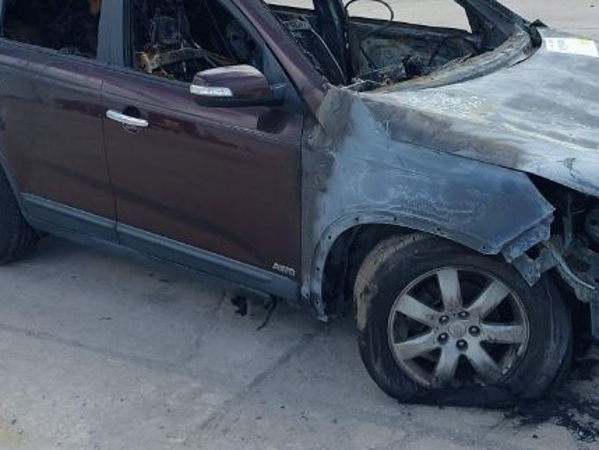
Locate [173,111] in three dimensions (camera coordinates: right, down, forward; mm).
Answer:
(-562, -509, 4303)

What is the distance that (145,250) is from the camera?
472 centimetres

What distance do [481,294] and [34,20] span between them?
114 inches

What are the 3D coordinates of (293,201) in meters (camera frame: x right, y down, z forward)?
(-0.02, -0.10, 4.00)

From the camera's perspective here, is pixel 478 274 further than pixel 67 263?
No

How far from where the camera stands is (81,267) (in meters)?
5.60

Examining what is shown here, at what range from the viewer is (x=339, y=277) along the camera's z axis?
406 centimetres

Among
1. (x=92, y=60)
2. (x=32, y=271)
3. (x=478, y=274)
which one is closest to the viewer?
(x=478, y=274)

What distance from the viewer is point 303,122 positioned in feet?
12.9

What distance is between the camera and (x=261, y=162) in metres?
4.05

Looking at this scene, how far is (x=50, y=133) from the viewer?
191 inches

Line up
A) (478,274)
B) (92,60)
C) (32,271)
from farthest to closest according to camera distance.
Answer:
(32,271), (92,60), (478,274)

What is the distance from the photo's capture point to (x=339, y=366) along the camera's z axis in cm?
429

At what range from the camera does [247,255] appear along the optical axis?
4.27 meters

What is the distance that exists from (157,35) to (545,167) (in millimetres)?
2246

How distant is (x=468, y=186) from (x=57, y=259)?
3.05m

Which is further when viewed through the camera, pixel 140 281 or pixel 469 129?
pixel 140 281

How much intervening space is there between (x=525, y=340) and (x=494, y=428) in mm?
364

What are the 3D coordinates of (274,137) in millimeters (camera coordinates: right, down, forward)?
(-104, -361, 3988)

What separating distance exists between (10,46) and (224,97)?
1.75 m

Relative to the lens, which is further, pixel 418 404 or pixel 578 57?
pixel 578 57

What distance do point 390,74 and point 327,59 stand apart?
11.8 inches

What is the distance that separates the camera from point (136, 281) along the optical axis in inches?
211
